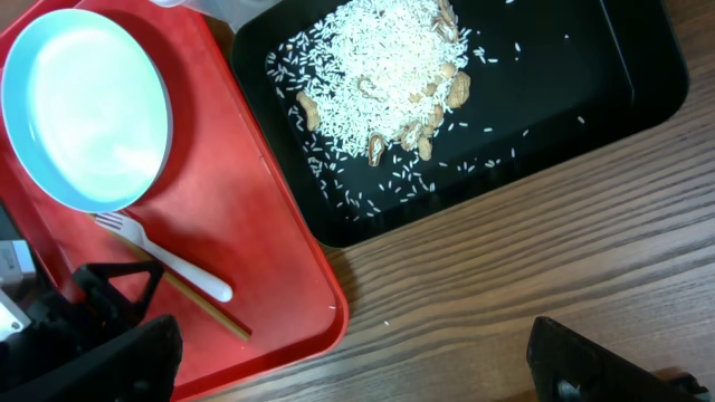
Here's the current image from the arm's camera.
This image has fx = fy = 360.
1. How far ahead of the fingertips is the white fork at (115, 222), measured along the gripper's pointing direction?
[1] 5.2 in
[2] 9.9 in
2
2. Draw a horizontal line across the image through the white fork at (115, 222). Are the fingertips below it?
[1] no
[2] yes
2
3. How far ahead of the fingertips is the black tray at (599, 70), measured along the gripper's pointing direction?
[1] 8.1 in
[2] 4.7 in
1
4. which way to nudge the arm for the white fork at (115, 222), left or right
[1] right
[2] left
2
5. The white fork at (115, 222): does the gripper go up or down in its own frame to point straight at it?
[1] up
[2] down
2
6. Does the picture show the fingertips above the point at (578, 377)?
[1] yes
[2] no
1
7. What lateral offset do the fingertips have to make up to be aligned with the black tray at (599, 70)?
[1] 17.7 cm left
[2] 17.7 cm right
2
